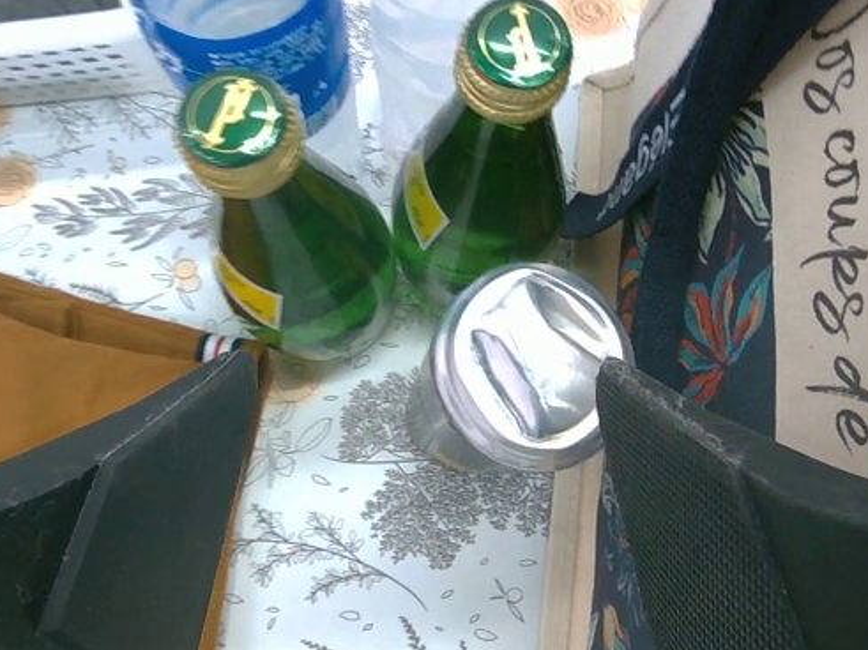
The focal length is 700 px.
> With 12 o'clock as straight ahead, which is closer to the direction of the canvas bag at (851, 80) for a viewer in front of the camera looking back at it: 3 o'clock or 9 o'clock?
9 o'clock
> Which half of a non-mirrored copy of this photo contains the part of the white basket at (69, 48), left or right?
left
